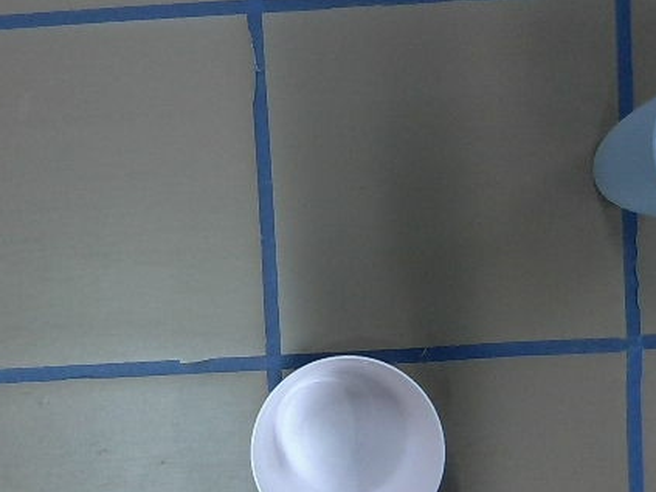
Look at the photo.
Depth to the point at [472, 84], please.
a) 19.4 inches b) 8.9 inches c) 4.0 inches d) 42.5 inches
a
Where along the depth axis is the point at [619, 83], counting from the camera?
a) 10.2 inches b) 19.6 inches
b
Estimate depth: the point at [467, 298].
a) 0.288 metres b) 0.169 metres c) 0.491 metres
c
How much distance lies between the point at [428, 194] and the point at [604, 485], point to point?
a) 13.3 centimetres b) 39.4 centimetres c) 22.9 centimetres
c
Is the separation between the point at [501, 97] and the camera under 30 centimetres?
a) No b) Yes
a
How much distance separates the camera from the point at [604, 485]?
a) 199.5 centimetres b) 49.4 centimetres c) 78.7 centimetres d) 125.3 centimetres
b
